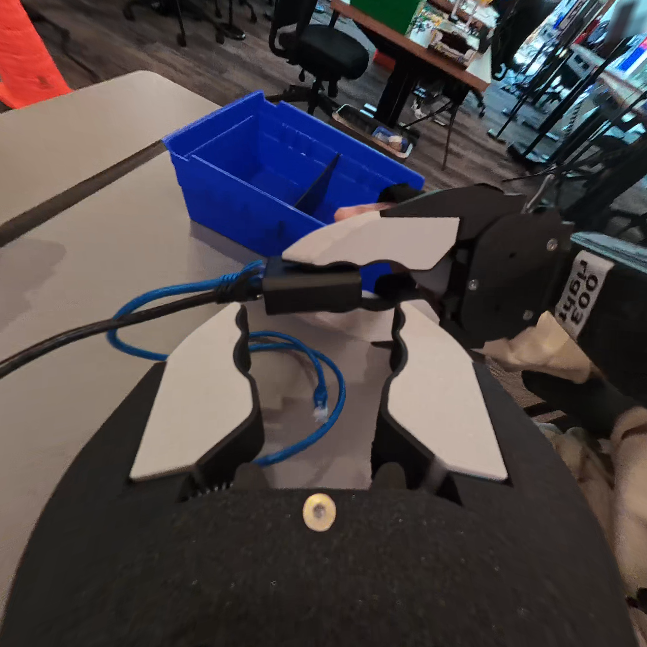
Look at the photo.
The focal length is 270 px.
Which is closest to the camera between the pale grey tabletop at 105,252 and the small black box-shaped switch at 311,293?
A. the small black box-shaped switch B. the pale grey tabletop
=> A.
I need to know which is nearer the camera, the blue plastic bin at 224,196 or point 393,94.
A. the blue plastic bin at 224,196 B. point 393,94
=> A.
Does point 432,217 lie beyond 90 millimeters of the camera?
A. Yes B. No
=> A.
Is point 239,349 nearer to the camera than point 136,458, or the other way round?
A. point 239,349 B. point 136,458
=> B.
